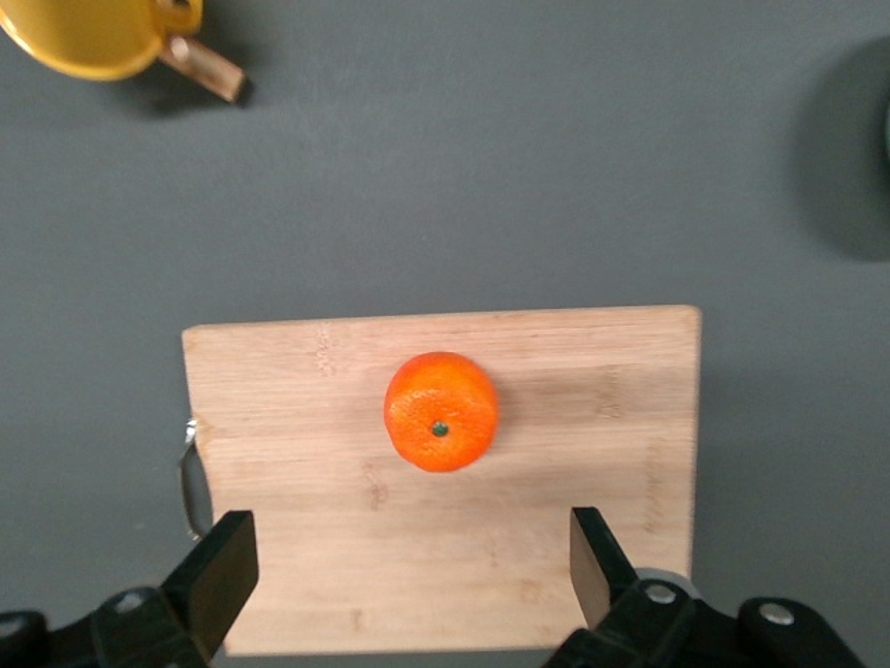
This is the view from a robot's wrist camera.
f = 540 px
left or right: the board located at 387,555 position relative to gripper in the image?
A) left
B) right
A

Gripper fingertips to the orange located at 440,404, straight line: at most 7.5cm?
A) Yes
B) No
B

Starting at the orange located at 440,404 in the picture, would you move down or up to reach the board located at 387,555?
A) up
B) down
B

